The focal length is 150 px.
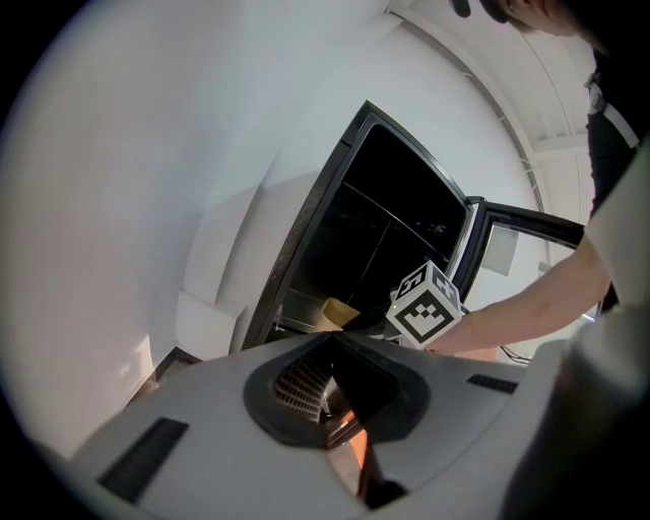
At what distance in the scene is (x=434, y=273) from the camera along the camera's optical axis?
16.7cm

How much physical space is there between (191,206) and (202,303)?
343 millimetres

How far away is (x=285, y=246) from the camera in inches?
8.63

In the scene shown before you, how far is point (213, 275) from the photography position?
47.2 centimetres

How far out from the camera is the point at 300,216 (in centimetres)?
21.6

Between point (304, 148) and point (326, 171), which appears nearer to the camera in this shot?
point (326, 171)

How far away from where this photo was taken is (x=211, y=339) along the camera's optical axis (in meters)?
0.484

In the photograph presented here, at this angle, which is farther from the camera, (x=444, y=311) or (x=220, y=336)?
(x=220, y=336)

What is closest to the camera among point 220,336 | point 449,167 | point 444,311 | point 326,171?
point 444,311

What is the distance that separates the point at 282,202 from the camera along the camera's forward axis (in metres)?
0.530

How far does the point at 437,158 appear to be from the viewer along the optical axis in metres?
0.625

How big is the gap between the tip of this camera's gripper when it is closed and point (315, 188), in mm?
189

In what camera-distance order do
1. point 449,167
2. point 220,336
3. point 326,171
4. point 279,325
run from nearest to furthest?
point 326,171 < point 279,325 < point 220,336 < point 449,167

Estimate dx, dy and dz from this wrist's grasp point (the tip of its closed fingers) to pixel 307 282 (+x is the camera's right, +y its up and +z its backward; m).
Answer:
(-0.085, -0.036, -0.450)

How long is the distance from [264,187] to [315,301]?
1.530 ft

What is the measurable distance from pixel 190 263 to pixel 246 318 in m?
0.304

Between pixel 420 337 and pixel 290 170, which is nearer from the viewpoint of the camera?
pixel 420 337

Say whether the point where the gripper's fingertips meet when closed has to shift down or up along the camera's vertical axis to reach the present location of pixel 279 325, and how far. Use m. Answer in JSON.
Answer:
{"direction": "down", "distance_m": 0.073}

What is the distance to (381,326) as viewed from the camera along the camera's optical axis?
21.5cm

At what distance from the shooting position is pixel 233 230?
1.514ft

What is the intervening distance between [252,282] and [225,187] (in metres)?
0.356

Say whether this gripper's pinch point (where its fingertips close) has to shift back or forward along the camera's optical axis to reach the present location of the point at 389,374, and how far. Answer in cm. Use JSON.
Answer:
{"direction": "back", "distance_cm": 5.4}

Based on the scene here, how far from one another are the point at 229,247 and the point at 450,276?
2.147 ft

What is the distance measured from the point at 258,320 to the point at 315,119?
27.70 inches

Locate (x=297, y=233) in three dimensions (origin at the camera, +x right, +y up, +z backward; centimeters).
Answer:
(-4.5, 3.7, -21.9)

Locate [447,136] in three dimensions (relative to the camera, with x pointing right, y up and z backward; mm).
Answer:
(696, 715, -614)

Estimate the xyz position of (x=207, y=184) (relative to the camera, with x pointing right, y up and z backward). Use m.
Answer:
(-0.379, 0.235, -0.382)
